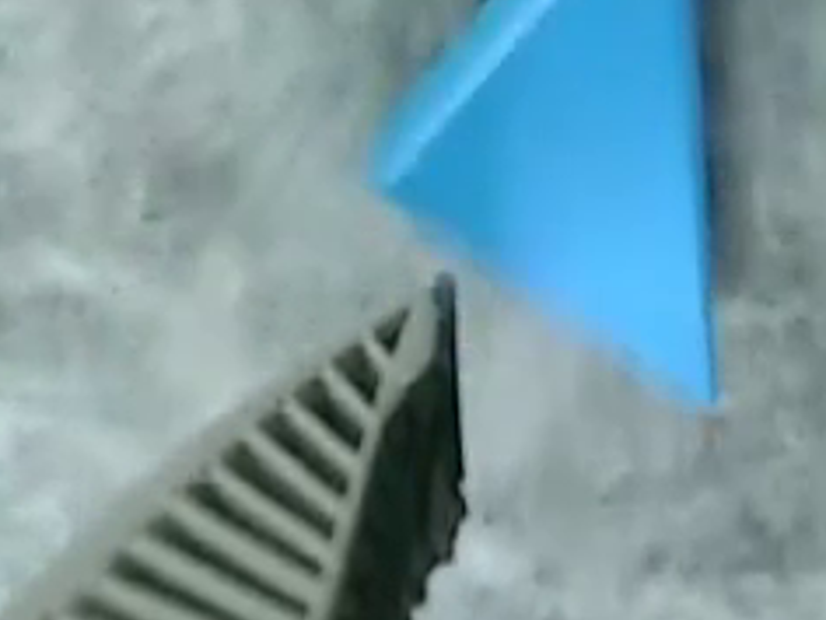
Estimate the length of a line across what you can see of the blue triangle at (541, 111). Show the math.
Physical size ≈ 2.5 cm
Opposite edges: (391, 117), (706, 106)
Apparent size = √((706 - 391)² + (117 - 106)²) = 315 px
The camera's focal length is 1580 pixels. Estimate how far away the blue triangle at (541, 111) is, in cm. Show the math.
Distance from the camera = focal length · physical size / apparent size = 1580 · 2.5 / 315 = 12.5 cm
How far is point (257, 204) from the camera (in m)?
0.129
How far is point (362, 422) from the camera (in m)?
0.106
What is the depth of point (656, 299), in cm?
12.7
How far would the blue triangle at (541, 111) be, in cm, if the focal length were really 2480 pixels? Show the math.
Distance from the camera = focal length · physical size / apparent size = 2480 · 2.5 / 315 = 19.7 cm
